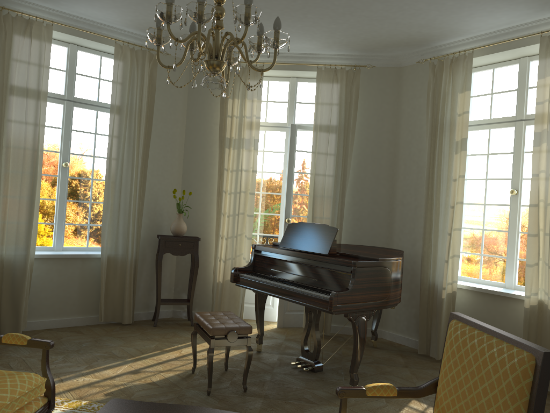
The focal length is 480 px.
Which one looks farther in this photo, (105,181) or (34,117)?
(105,181)

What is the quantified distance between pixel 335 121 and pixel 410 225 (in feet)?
5.27

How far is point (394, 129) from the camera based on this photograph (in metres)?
6.15

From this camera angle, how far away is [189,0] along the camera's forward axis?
4842 millimetres

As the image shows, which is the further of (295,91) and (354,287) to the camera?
(295,91)

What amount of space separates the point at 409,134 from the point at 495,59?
1.25 meters

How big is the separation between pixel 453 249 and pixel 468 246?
0.52 m

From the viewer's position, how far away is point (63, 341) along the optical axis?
5031mm

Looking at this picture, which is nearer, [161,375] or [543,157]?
[161,375]

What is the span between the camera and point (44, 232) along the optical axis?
18.8 feet

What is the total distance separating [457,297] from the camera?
5341mm

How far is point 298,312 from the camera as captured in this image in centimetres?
638

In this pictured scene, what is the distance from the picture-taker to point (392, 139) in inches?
242

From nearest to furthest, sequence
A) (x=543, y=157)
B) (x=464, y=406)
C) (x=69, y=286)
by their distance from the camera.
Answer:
(x=464, y=406), (x=543, y=157), (x=69, y=286)

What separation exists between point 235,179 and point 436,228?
255cm

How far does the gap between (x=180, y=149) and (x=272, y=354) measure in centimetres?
298

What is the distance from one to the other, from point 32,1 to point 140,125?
171cm

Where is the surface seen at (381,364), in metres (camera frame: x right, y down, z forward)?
(1.12, 1.66, 4.99)

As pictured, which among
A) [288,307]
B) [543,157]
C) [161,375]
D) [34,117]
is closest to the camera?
[161,375]

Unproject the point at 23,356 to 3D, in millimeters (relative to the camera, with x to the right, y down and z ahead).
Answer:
(-2371, 1412, 4498)

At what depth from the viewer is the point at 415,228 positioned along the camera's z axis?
583 cm

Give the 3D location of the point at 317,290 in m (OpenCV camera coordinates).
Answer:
(0.37, 0.75, 4.22)

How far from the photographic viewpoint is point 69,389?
380 centimetres
